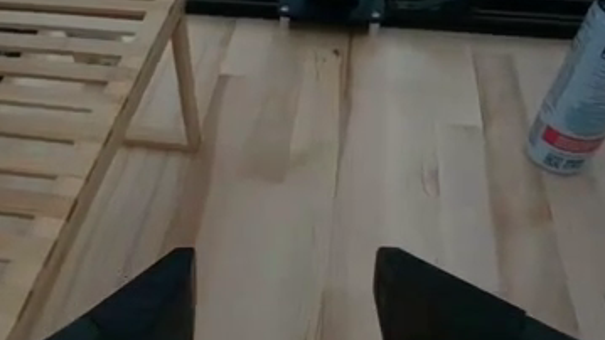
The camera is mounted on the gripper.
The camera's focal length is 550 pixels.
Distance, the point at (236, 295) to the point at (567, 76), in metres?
That's roughly 0.318 meters.
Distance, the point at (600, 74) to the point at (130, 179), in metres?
That's roughly 0.396 meters.
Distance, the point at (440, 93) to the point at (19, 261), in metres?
That's roughly 0.468 meters.
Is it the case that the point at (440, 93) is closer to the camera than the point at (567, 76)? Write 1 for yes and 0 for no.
0
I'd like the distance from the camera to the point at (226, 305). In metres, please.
0.411 meters or so.
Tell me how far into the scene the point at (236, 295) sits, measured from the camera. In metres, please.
Depth: 0.419 meters.
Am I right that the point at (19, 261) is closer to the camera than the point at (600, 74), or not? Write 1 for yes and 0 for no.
1
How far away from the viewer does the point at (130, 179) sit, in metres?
The depth is 0.494 meters.
